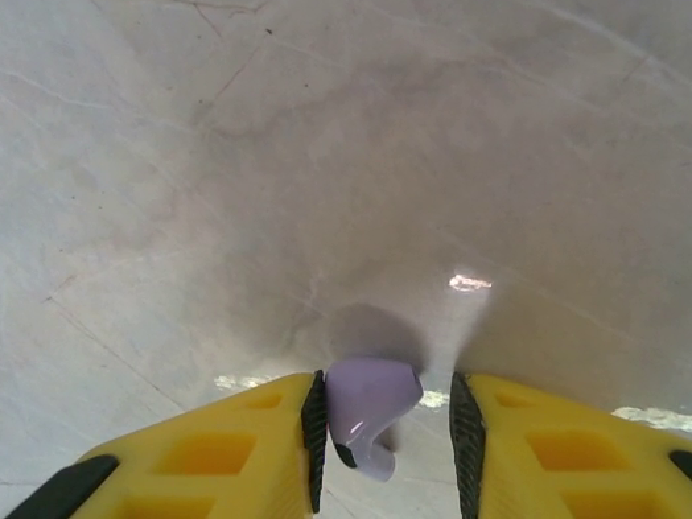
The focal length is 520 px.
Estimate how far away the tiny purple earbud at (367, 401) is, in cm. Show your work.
Actual span ≈ 2.0 cm
Edge pixels: (345, 463), (383, 359)
Span in pixels = √((383 − 345)² + (463 − 359)²) = 111 px
Depth = focal length × actual span / span in pixels = 520 × 2.0 / 111 = 9.4 cm
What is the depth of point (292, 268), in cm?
8.8
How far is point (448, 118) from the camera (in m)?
0.069
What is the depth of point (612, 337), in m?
0.078
